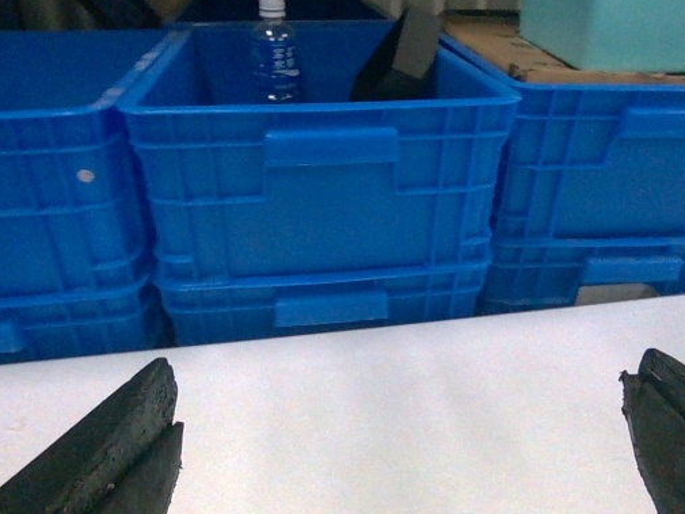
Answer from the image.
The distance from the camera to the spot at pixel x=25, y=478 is 0.08 metres.
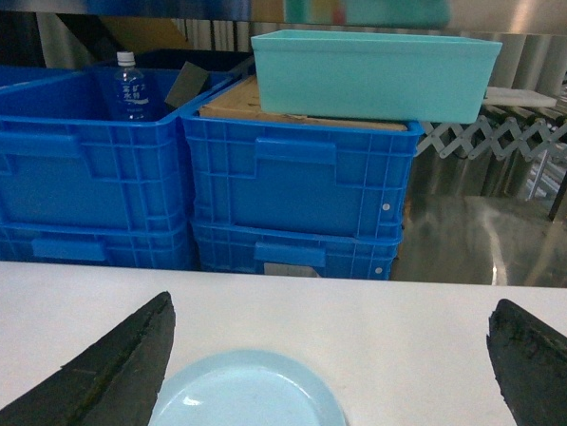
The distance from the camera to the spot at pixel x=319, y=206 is 0.54 metres.
